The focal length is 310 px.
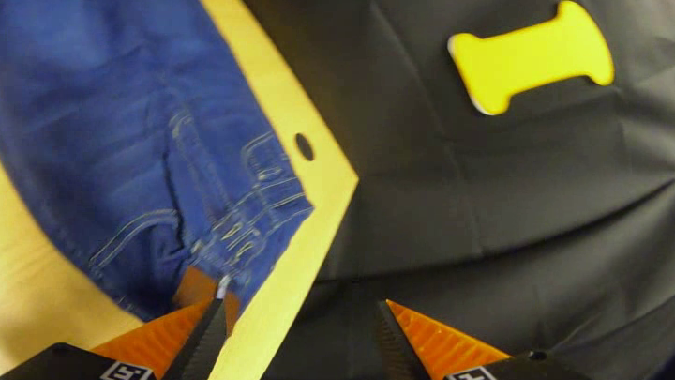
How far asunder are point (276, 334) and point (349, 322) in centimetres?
41.5

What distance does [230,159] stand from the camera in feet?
1.032

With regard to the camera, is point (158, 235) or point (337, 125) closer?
point (158, 235)

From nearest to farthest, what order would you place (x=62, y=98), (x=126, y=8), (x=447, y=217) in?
(x=62, y=98) → (x=126, y=8) → (x=447, y=217)

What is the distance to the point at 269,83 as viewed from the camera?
477 mm

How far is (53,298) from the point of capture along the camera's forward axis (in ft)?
0.363

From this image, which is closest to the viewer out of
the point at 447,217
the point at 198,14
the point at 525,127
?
the point at 198,14

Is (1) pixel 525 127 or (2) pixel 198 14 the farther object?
(1) pixel 525 127

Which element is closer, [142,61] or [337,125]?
[142,61]

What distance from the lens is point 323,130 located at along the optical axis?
2.027ft

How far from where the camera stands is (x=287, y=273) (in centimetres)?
35.4

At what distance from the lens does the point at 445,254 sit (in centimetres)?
71.7

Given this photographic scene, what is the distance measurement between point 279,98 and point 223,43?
0.497ft

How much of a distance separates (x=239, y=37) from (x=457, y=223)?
0.626 metres

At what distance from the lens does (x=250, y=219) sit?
1.010ft

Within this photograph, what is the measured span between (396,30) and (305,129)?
266 mm

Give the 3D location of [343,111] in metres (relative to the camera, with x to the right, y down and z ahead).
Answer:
(0.015, -0.181, 0.593)

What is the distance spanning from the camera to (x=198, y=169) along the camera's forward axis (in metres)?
0.262

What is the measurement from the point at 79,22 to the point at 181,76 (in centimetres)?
14.1

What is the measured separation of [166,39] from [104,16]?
0.092m

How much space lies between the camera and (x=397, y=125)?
1.874 feet

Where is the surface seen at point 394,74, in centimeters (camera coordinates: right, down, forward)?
(11.0, -23.6, 50.6)

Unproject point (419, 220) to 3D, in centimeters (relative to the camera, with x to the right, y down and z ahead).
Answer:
(19.5, 8.0, 68.7)
